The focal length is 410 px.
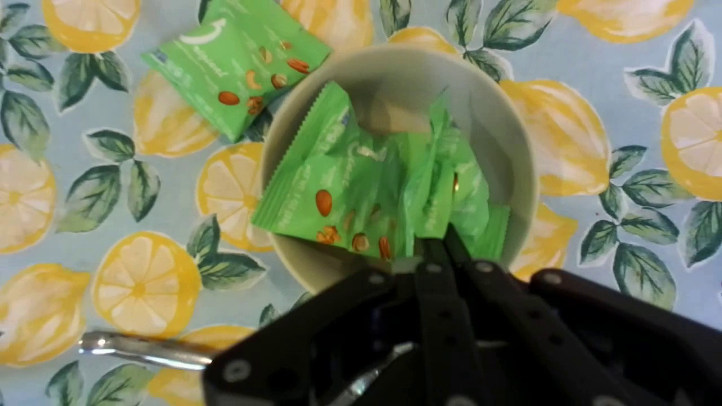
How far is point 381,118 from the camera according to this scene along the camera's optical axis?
0.239 meters

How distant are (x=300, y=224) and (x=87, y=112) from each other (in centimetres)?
20.1

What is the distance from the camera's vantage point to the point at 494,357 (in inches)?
3.65

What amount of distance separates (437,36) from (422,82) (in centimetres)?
7.9

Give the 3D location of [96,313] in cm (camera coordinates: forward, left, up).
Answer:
(28.8, 18.5, -7.6)

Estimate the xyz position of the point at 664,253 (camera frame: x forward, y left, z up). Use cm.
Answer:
(26.6, -19.4, -3.2)

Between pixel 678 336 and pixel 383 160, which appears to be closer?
pixel 678 336

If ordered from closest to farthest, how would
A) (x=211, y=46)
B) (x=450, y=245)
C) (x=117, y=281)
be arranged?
(x=450, y=245), (x=211, y=46), (x=117, y=281)

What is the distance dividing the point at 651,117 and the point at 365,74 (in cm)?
19.3

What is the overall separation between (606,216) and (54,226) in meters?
0.377

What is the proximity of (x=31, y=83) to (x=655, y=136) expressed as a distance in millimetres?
432

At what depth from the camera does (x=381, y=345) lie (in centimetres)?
12.3

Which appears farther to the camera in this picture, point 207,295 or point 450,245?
point 207,295

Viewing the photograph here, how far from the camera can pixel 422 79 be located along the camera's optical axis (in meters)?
0.216

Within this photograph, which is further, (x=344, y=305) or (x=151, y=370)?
(x=151, y=370)

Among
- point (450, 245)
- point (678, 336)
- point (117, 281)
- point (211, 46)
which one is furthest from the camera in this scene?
point (117, 281)

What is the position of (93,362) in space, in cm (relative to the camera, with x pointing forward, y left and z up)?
(28.7, 18.7, -11.0)

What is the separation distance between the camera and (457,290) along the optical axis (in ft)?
0.416

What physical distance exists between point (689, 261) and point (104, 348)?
39.4 centimetres

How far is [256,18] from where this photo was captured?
27.9 cm

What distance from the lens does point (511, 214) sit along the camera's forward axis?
0.208m

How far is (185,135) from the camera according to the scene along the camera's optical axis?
290mm

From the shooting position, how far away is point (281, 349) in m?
0.092
